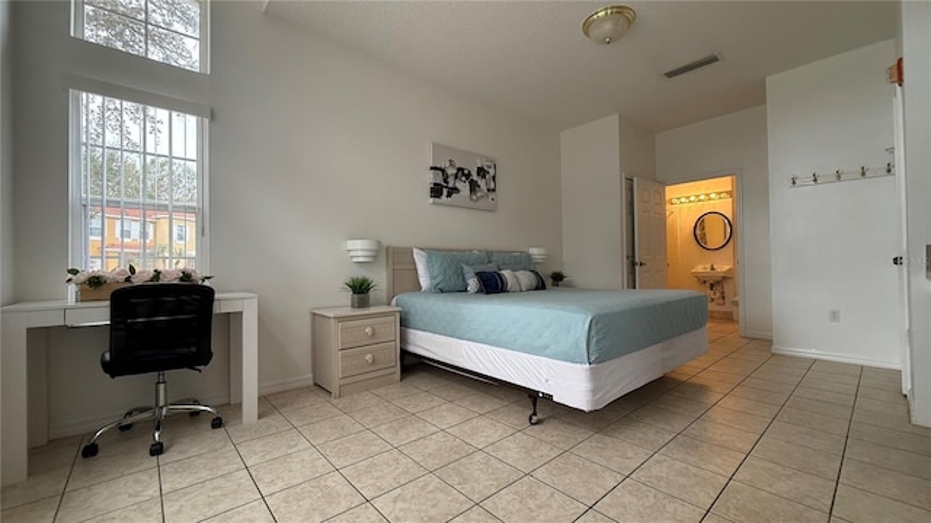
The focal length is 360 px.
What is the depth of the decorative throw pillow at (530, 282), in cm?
388.3
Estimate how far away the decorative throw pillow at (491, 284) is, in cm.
347.7
